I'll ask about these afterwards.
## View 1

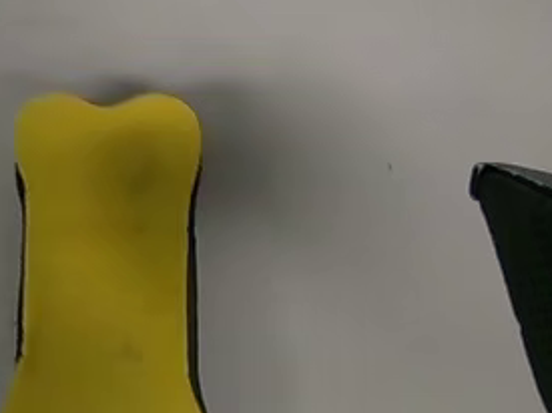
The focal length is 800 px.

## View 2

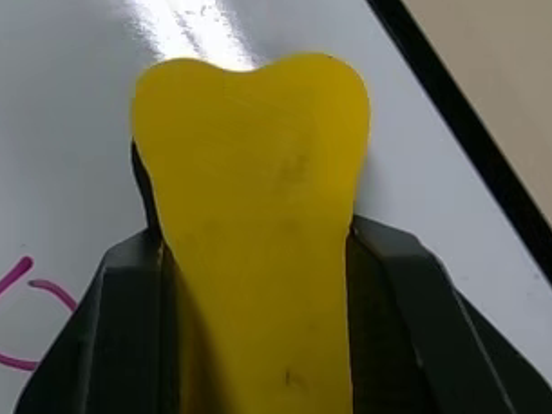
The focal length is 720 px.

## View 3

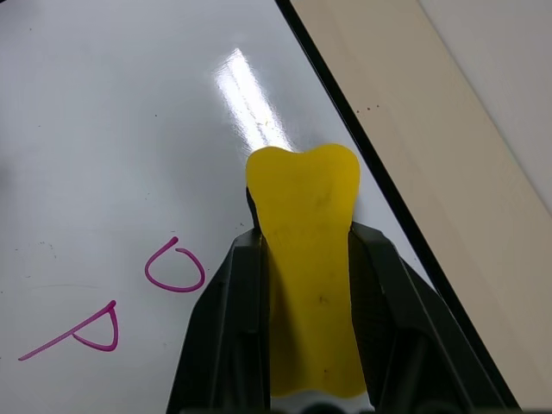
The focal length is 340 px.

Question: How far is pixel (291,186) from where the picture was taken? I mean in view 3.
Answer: The depth is 3.7 in.

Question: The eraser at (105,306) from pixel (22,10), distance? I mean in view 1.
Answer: approx 2.3 in

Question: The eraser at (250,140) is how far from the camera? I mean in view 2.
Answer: Looks like 3.7 in.

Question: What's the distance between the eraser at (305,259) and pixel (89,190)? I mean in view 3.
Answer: They're about 3.4 in apart.

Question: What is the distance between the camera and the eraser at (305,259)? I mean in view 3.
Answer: I'd say 3.6 in.

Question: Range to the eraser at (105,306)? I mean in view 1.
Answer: It's roughly 5.4 in from the lens.

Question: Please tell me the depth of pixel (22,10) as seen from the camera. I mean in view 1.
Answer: Its depth is about 5.8 in.

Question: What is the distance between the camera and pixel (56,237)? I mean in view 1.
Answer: Approximately 5.3 in.

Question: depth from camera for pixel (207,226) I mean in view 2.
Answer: I'd say 3.6 in.

